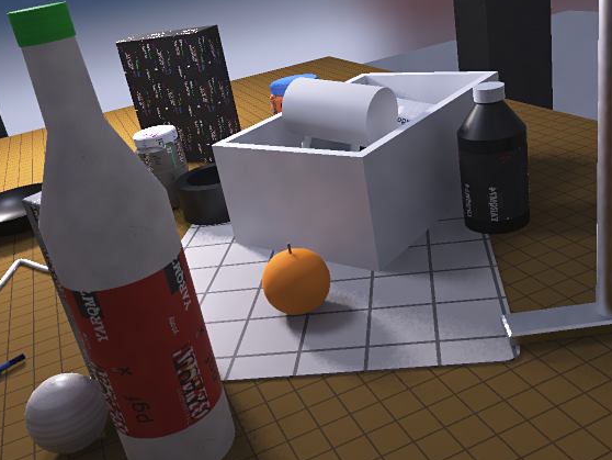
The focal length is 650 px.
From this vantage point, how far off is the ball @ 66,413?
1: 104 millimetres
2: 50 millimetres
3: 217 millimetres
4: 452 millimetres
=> 4
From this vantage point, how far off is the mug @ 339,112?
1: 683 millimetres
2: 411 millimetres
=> 1
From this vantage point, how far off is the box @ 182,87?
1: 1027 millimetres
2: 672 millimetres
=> 1
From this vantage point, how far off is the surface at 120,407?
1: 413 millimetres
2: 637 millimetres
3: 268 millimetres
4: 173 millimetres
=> 1
